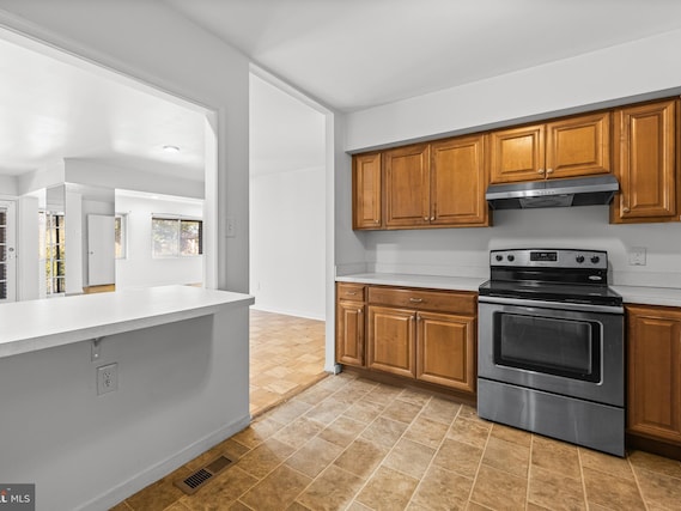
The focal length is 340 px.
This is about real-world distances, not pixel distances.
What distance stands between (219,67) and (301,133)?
177 cm

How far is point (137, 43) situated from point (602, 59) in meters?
2.75

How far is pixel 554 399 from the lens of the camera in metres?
2.12

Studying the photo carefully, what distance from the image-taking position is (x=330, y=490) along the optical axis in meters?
1.66

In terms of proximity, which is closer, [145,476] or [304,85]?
[145,476]

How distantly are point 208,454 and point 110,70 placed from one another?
2036mm

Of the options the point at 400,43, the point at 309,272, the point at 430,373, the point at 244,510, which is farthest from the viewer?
the point at 309,272

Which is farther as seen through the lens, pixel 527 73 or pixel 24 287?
pixel 24 287

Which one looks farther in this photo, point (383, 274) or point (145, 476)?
point (383, 274)

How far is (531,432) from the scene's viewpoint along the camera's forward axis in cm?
218

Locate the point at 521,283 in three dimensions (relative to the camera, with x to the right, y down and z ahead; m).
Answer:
(1.38, 0.21, 2.62)

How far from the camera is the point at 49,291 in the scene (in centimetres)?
583

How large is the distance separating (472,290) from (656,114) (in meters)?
1.57

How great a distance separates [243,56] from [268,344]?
2973 millimetres

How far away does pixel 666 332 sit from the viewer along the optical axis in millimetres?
1894

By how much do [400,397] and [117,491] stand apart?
189 cm

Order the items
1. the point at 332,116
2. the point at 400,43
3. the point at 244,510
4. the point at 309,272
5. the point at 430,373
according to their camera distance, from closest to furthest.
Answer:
1. the point at 244,510
2. the point at 400,43
3. the point at 430,373
4. the point at 332,116
5. the point at 309,272

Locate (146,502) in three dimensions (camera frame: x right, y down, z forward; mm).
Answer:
(-891, 1132, 1545)

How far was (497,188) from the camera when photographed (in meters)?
2.57

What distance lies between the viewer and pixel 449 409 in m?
2.52

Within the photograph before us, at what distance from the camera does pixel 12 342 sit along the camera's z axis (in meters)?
0.94

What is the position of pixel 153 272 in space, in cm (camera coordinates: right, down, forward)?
(-453, 41, 815)

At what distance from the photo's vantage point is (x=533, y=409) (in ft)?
7.15
